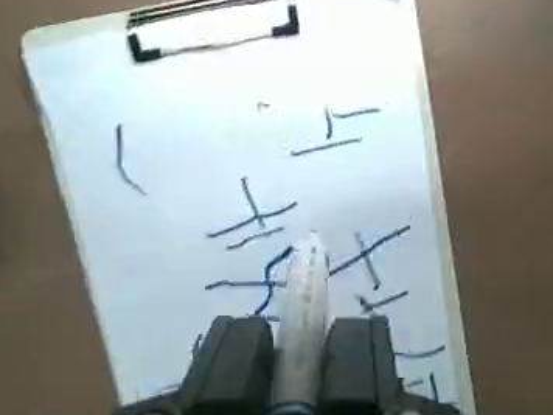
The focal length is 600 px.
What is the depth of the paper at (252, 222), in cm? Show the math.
Real size ≈ 21.8 cm
Opposite edges: (81, 252), (439, 190)
Size in pixels = √((439 − 81)² + (252 − 190)²) = 363 px
Distance from the camera = focal length × real size ÷ size in pixels = 600 × 21.8 ÷ 363 = 36.0 cm
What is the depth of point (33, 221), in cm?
36.2
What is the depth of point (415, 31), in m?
0.332
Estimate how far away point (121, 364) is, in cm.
37.8
